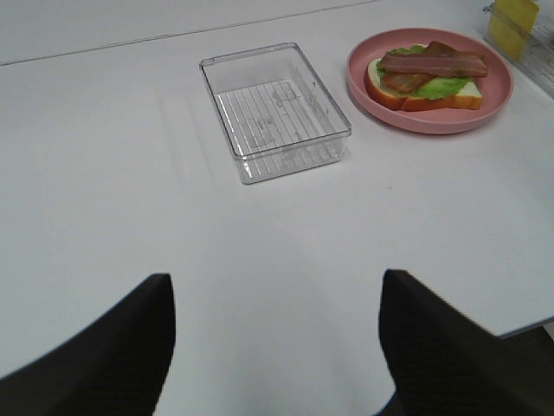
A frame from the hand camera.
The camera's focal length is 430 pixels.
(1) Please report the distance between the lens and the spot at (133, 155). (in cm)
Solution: Approximately 51 cm
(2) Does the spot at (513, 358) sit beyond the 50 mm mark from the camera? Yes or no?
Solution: Yes
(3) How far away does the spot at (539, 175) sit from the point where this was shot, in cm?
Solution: Approximately 48 cm
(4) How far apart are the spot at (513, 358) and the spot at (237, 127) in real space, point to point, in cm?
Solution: Approximately 49 cm
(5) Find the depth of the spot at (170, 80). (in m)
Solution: Approximately 0.61 m
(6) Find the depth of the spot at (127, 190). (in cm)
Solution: Approximately 47 cm
